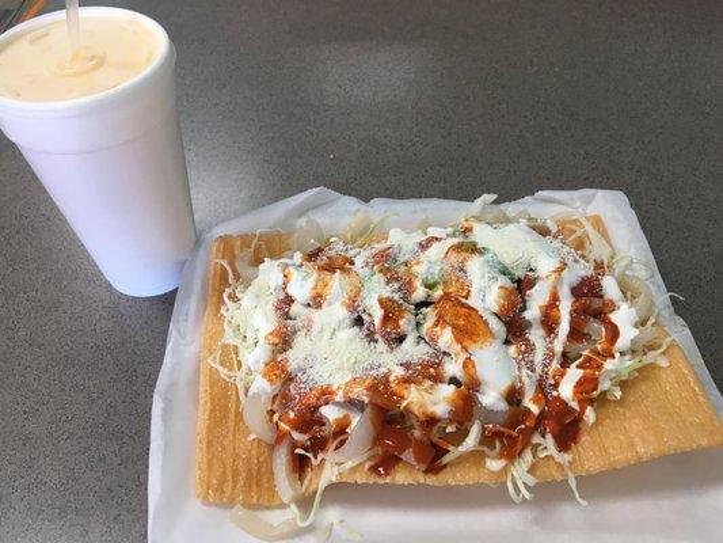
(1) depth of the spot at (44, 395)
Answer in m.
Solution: 0.609
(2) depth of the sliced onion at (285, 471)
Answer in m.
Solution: 0.550
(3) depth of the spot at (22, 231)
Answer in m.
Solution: 0.715
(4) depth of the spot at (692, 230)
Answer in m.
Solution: 0.695
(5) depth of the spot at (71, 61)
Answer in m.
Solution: 0.550
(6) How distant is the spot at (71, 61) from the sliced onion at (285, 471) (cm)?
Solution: 24.6
